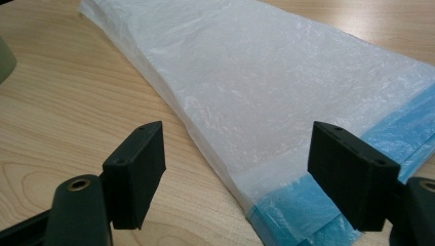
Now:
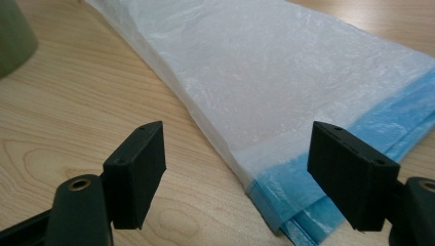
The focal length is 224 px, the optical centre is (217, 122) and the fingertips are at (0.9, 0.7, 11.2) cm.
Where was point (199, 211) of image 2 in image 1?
[198, 238]
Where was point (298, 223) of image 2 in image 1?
out of view
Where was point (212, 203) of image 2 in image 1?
[212, 229]
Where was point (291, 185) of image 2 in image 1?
[293, 211]
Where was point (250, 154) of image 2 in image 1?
[250, 177]
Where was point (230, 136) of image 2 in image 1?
[229, 158]
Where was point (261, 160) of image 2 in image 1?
[261, 183]
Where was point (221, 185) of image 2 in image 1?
[221, 209]
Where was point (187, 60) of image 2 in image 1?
[186, 77]
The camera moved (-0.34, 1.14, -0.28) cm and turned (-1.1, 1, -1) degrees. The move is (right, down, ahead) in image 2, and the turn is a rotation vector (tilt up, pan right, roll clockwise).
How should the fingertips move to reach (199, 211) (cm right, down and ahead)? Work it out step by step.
Same point in image 1: (198, 238)
Lens distortion: small
Corrected for the turn = (198, 238) rotated by (1.1, -1, 1) degrees = (192, 232)
Disparity in y = 232 − 211 = 21 px
Pixels from centre = 232 − 122 = 110 px
Depth = (focal length × move down − pixels from centre × move ahead) / disparity = (224 × 1.14 − 110 × (-0.28)) / 21 = (255.36 − (-30.8)) / 21 = 286.16 / 21 = 13.6 cm
Right of the camera = (x − centre x) × depth / focal length = (199 − 217) × 13.6 / 224 = -1.1 cm
Down from the camera = (y − centre y) × depth / focal length = (211 − 122) × 13.6 / 224 = 5.4 cm
From the fingertips = (right, down, depth) − fingertips = (-1.1, 5.4, 13.6) − (0.9, 0.7, 11.2) = (-2.0, 4.7, 2.4) cm
Between the fingers? no
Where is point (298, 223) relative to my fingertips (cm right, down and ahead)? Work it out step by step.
Same point in image 1: out of view, so can't triangulate
Depth ≈ 11.8 cm
Right of the camera = (x − centre x) × depth / focal length = (298 − 217) × 11.8 / 224 = 4.3 cm
Down from the camera = (y − centre y) × depth / focal length = (223 − 122) × 11.8 / 224 = 5.3 cm
From the fingertips = (right, down, depth) − fingertips = (4.3, 5.3, 11.8) − (0.9, 0.7, 11.2) = (3.4, 4.6, 0.6) cm
Between the fingers? no
